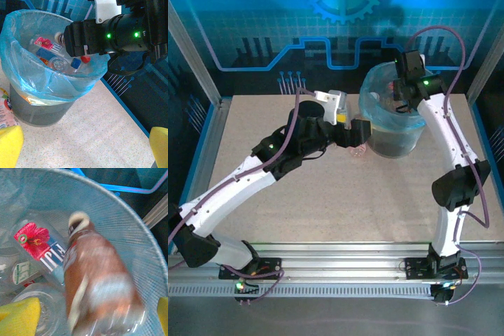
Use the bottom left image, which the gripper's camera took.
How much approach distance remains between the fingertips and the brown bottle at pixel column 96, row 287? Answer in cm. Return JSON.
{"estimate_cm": 2.0}
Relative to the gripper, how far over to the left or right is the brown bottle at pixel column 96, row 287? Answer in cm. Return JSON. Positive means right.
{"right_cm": -0.2}
